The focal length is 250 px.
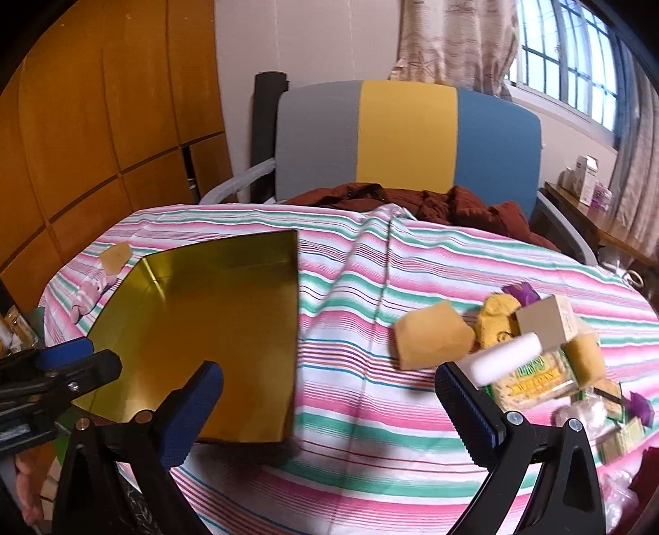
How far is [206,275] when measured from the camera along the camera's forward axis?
1.218 ft

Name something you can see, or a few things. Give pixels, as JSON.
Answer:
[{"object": "pale wall", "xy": [309, 41]}]

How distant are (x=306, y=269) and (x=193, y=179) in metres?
1.207

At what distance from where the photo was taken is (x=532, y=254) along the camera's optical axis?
0.376 metres

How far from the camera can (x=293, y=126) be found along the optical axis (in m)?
0.939

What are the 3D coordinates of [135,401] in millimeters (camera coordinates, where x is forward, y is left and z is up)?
(204, 218, -129)

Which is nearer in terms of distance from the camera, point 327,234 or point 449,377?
point 449,377

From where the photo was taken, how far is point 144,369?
0.780 ft

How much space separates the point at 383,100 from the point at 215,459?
1116mm

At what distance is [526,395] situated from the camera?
170 mm

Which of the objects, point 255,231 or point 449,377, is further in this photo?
point 255,231

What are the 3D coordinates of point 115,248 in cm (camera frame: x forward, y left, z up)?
(42.4, 48.8, 9.1)

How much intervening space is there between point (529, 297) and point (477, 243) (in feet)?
0.567

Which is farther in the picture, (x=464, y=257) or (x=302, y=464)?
(x=464, y=257)

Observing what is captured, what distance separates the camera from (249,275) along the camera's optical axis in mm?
359

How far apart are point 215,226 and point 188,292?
22.7 cm

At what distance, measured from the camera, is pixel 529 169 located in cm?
68.1

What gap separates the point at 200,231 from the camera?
19.88 inches
